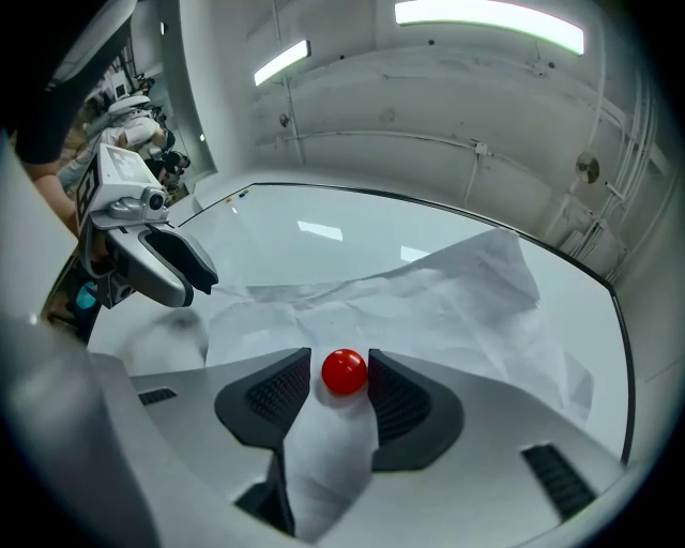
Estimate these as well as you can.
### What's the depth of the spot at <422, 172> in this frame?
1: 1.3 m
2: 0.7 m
1

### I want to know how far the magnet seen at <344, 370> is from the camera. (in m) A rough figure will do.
0.1 m

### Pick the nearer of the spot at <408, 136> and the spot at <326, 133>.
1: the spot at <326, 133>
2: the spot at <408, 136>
2

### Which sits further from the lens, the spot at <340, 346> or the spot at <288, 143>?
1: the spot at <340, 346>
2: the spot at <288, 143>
2

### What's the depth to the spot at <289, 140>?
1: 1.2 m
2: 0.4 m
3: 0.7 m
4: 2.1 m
4

